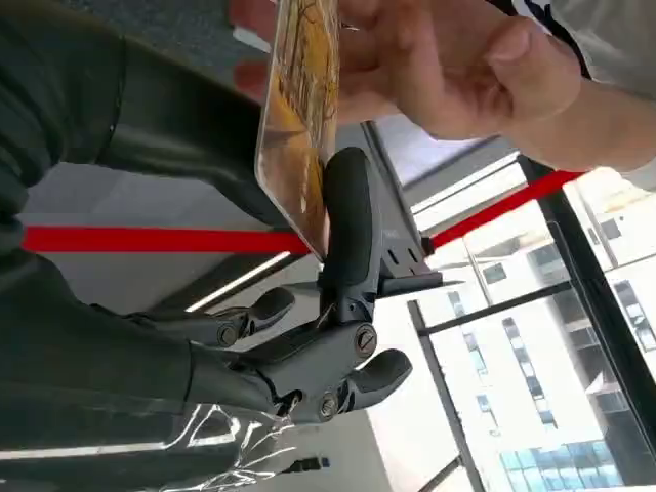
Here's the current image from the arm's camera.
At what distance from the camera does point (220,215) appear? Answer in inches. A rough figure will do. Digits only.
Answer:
117
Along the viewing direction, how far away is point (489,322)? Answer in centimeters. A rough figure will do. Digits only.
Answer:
360
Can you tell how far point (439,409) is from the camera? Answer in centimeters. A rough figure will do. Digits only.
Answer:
361
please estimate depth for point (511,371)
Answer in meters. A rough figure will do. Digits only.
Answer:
3.46
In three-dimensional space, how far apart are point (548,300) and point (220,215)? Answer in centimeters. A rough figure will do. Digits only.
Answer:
248
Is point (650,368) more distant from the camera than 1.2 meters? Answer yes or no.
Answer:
yes
